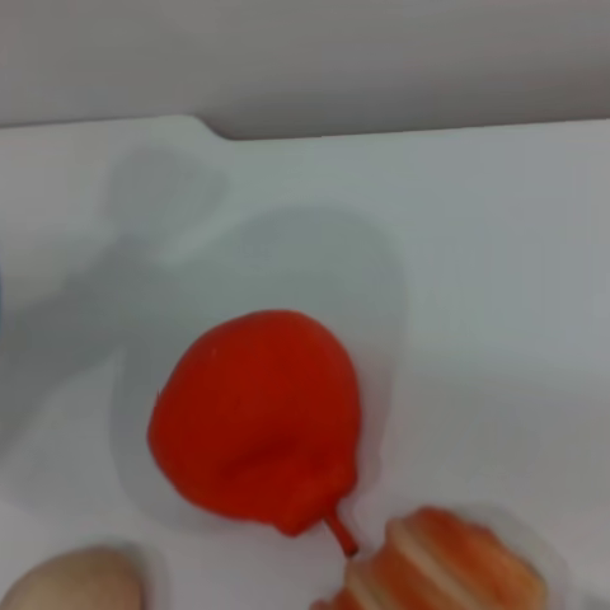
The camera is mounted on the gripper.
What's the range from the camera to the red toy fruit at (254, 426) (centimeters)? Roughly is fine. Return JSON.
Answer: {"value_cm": 28}
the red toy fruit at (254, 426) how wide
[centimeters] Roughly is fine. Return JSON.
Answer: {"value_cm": 8}
